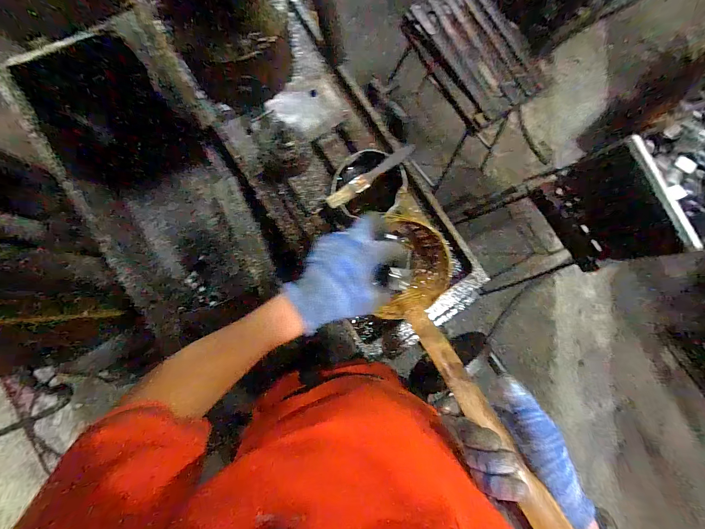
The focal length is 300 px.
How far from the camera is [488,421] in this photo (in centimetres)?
30.1

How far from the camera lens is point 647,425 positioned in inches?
49.86

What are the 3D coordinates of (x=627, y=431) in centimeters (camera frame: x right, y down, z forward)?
(116.5, 70.8, 128.6)

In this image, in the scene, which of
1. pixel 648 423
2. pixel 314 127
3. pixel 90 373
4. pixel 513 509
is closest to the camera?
pixel 513 509

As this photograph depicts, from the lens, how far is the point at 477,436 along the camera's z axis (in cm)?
28.0

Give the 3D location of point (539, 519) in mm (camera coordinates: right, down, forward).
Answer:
(151, 205, 245)

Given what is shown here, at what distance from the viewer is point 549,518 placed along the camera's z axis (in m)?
0.25

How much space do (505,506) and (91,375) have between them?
1.513 feet

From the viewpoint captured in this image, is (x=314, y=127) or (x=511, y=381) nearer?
(x=511, y=381)

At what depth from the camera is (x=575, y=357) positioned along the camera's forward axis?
4.393ft

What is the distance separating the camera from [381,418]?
1.123 ft

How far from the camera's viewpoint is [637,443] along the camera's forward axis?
126.6 centimetres

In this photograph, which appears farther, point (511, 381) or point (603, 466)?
point (603, 466)

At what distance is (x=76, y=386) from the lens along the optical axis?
350 mm

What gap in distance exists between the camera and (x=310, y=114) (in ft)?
1.59

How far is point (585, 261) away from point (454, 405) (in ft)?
2.11

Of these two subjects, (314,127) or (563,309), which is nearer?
(314,127)

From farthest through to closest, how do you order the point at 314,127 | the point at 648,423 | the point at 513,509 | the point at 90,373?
the point at 648,423
the point at 314,127
the point at 90,373
the point at 513,509

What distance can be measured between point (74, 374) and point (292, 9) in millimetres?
619

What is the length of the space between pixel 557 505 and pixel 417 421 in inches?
5.17

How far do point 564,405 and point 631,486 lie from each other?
0.42 meters

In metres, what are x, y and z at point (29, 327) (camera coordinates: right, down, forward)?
(-0.316, 0.062, 0.298)

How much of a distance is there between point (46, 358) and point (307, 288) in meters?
0.29
